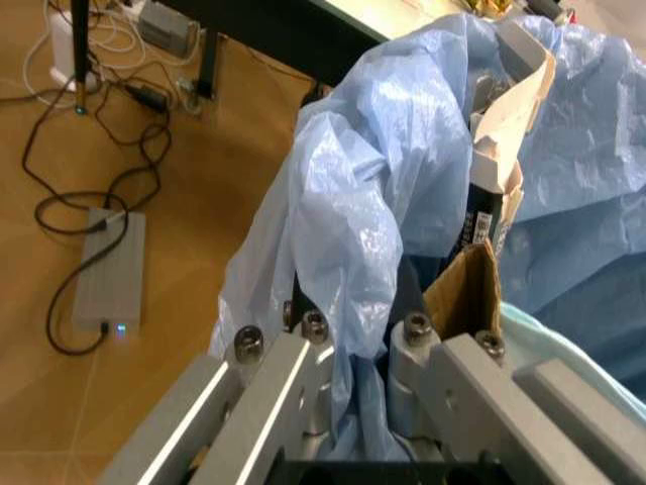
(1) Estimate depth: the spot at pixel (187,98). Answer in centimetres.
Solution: 122.2 centimetres
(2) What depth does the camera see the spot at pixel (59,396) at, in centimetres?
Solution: 67.3 centimetres
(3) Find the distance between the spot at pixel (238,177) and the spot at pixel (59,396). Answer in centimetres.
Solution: 72.1 centimetres
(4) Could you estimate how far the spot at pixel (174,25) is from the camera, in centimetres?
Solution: 135.1 centimetres
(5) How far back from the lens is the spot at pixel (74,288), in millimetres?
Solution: 773 millimetres
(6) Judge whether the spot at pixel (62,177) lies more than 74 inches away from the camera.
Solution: no
